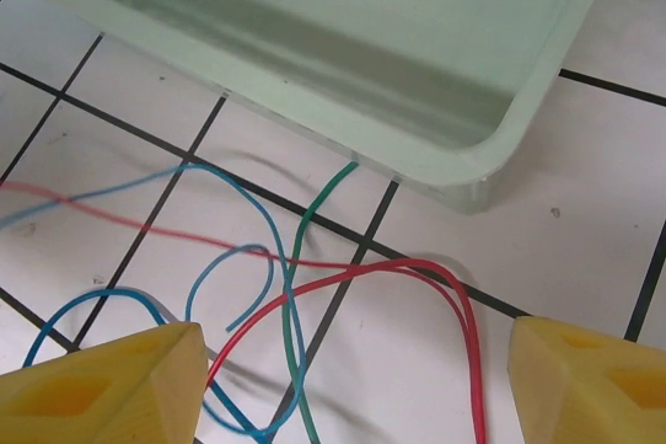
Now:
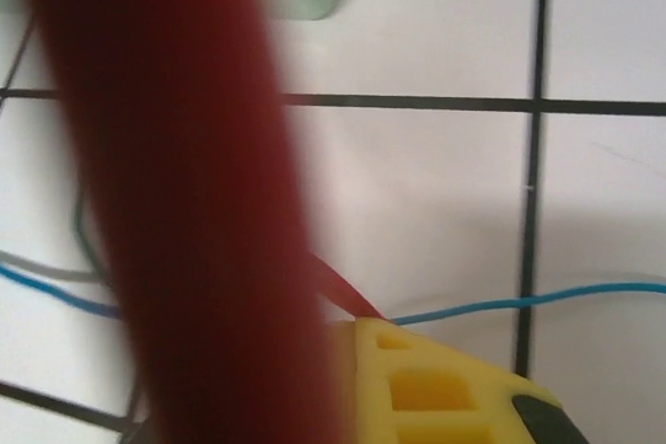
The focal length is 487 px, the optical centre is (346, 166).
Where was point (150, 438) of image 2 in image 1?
on the gripper
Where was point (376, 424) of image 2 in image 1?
on the gripper
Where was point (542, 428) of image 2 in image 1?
on the gripper
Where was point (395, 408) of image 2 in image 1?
on the gripper
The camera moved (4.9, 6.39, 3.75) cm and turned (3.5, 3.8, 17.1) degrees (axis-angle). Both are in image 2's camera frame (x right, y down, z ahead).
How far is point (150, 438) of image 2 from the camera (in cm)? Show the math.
Match in image 1: it moves with the camera, so can't triangulate
Depth by eye ≈ 5.5 cm
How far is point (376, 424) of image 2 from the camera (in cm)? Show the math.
Match in image 1: it moves with the camera, so can't triangulate
Depth by eye ≈ 5.7 cm
